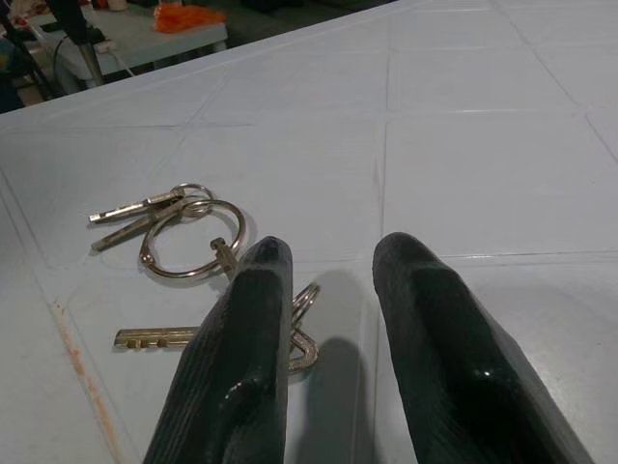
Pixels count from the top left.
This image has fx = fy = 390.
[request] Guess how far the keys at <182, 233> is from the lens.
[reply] 15.7 cm
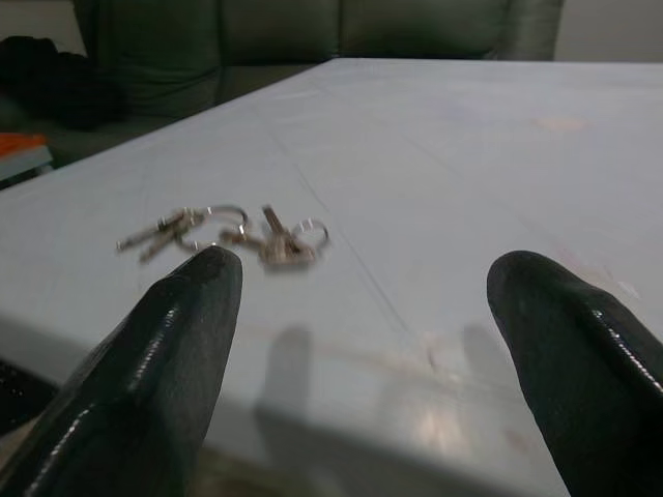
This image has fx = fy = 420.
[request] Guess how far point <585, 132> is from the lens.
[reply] 37.6 cm
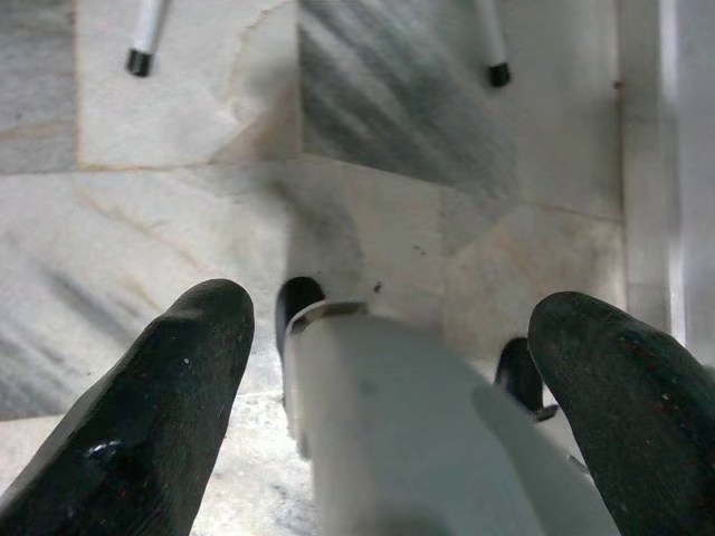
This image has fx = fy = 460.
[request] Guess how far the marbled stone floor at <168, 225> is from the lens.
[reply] 60.8 cm
